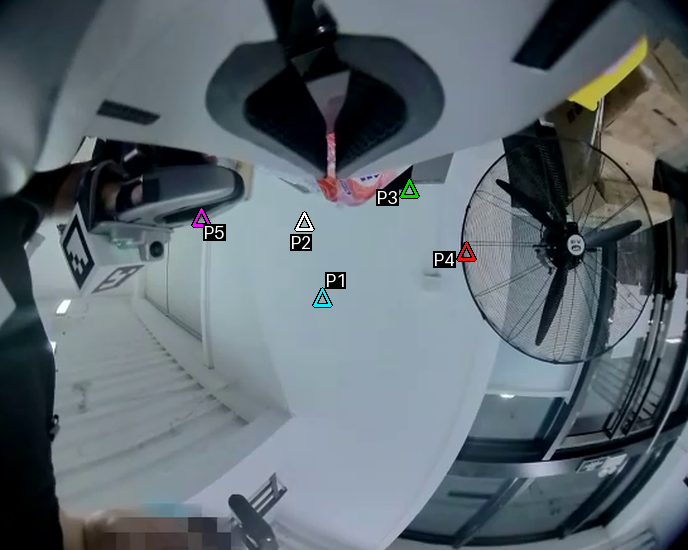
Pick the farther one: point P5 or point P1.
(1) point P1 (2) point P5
(1)
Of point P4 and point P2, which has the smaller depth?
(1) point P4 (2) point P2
(1)
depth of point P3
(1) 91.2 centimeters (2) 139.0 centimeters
(1)
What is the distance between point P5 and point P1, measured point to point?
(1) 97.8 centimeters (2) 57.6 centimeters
(1)
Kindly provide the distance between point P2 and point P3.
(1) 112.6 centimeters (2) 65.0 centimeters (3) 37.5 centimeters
(2)
